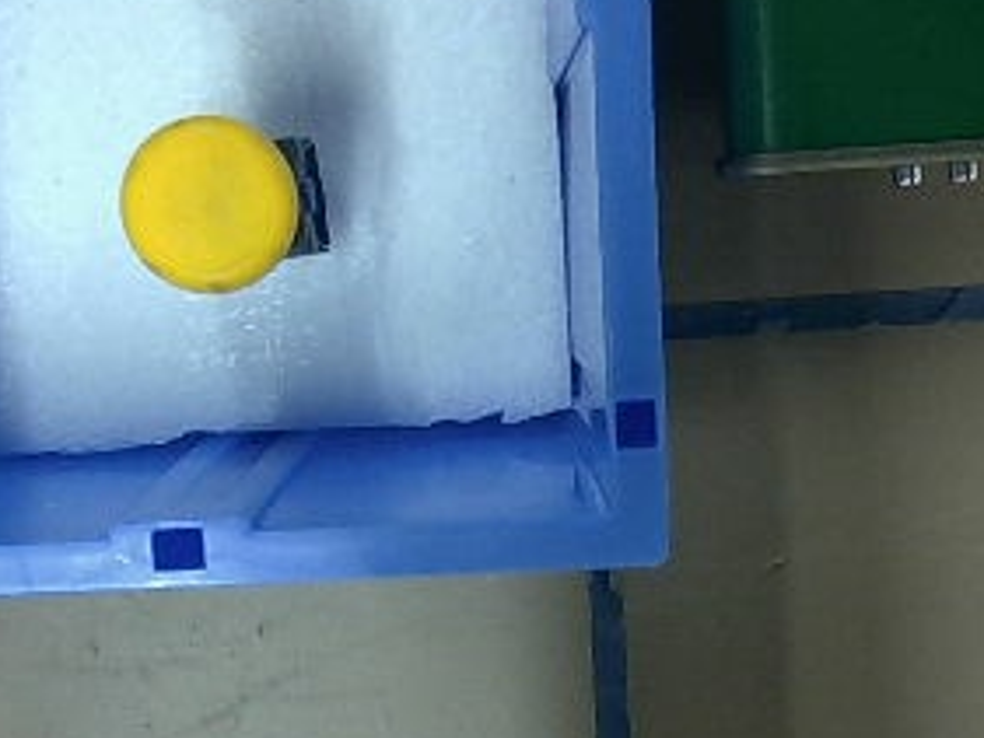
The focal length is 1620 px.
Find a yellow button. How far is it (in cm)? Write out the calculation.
Location: (211, 190)
Endpoints: (124, 204), (299, 204)
Size in the image = 299 − 124 = 175 px
Actual size ≈ 3.8 cm
Depth = focal length × actual size / size in the image = 1620 × 3.8 / 175 = 35.2 cm
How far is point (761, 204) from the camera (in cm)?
45.7
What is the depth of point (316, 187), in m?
0.42
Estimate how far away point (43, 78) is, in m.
0.42
